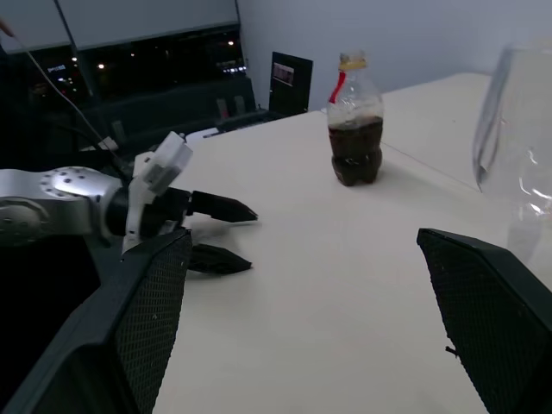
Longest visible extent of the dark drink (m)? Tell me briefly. Roughly 0.154m.
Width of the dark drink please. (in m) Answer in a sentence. I'd say 0.068m.
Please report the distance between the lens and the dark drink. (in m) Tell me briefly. Close to 0.405m.
